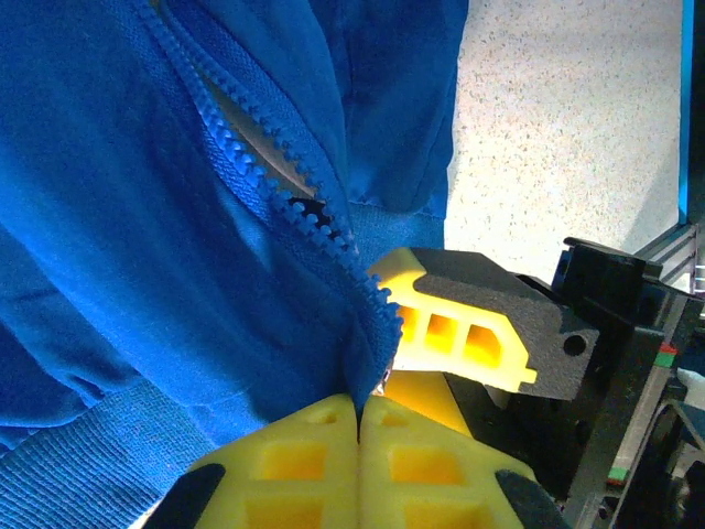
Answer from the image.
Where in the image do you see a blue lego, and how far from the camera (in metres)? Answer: no blue lego in this image
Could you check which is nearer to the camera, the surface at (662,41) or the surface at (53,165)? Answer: the surface at (53,165)
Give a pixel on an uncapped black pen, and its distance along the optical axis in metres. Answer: no uncapped black pen in view
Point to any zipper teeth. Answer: (284,197)
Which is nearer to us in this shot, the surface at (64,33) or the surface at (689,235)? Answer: the surface at (64,33)
